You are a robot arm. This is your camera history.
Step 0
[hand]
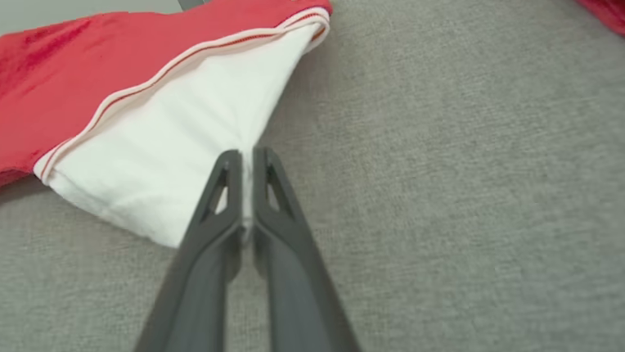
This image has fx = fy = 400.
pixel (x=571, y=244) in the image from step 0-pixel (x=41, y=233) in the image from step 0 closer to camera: pixel (x=571, y=244) in the image from step 0
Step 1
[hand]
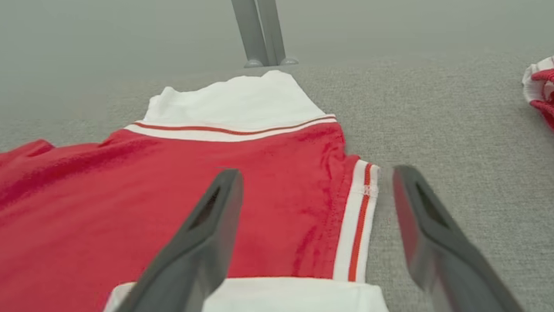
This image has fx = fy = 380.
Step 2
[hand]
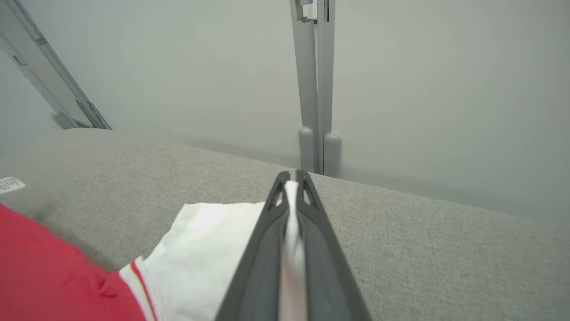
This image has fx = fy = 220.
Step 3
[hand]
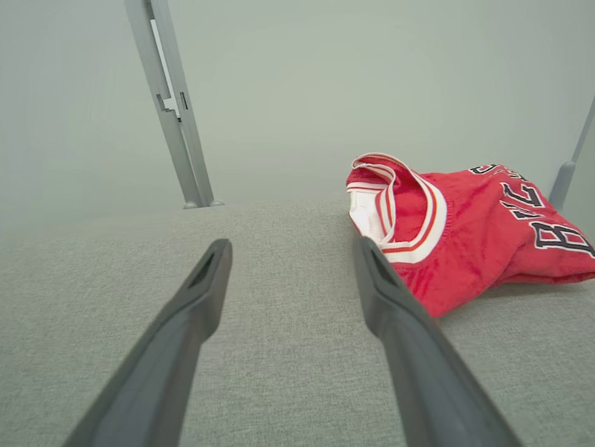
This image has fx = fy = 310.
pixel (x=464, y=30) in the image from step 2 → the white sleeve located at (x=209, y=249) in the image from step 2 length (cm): 42.2
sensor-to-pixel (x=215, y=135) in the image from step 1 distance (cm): 28.3
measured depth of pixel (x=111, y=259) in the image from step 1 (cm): 21.7
